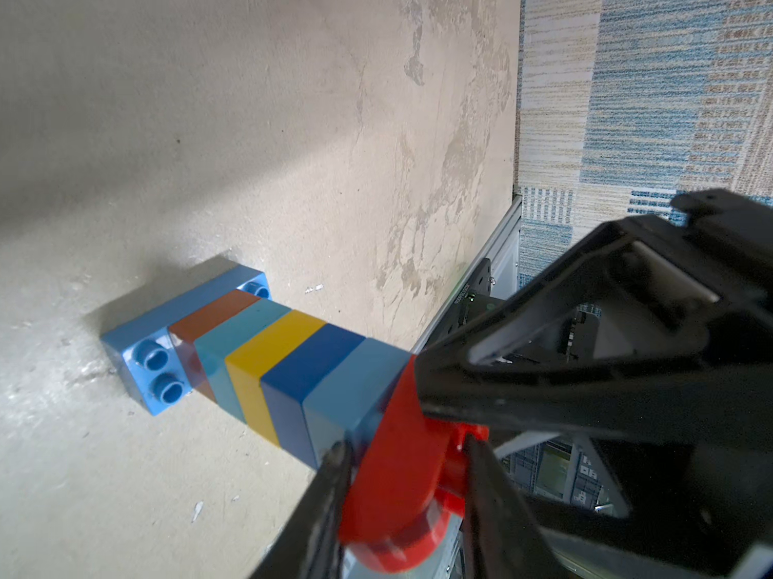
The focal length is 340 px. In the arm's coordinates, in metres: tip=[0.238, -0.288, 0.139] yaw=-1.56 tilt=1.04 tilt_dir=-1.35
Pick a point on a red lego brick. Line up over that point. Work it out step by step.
Red lego brick: at (394, 497)
Spot straight below the gripper: (412, 457)
Error right in the picture ≈ -0.015 m
Error up in the picture ≈ 0.003 m
Picture right, in the arm's axes = (cos(yaw), sin(yaw)) = (cos(-1.56), sin(-1.56)) = (0.011, -1.000)
Picture up, in the arm's axes = (-sin(yaw), cos(yaw)) = (1.000, 0.011)
Move = error right × picture right + error up × picture up = -0.015 × (0.011, -1.000) + 0.003 × (1.000, 0.011) = (0.003, 0.015) m
Target = tip + move = (0.238, -0.288) + (0.003, 0.015) = (0.241, -0.273) m
Length of the move = √(0.003² + 0.015²) = 0.015 m
Lined up before the move (within 0.02 m)? 0.015 < 0.02, so yes
